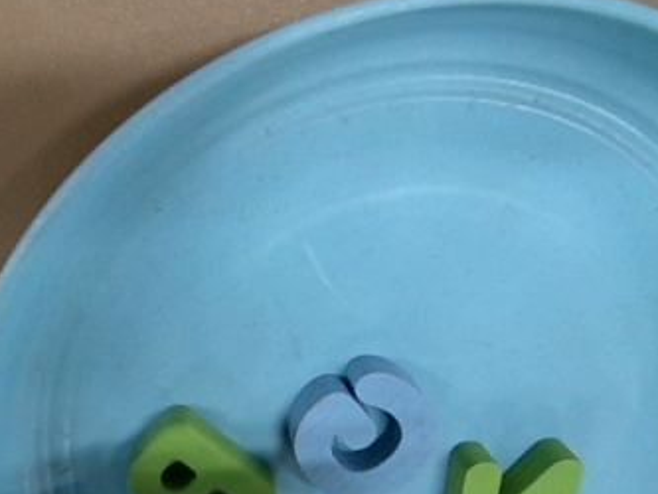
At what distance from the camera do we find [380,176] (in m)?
0.158

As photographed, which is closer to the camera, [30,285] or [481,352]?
[30,285]

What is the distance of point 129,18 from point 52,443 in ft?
0.286

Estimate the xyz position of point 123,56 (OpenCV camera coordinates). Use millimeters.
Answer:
(-39, -36, 142)

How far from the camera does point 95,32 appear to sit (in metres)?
0.140

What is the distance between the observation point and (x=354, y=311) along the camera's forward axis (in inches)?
6.52

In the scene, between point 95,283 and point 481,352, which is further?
point 481,352

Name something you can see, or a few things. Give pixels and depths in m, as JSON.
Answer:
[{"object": "blue plate", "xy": [633, 184], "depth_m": 0.169}]

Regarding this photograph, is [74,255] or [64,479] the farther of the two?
[64,479]

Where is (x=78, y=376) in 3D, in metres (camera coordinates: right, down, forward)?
(-0.052, 0.027, 0.152)

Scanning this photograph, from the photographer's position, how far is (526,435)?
0.604 feet

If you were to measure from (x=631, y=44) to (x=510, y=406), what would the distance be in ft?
0.272

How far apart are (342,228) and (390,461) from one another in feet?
0.175

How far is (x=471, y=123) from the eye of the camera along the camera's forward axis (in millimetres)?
157

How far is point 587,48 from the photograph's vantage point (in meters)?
0.146

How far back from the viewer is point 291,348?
165 mm

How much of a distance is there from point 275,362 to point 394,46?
70 millimetres

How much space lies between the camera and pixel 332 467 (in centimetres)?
16.7
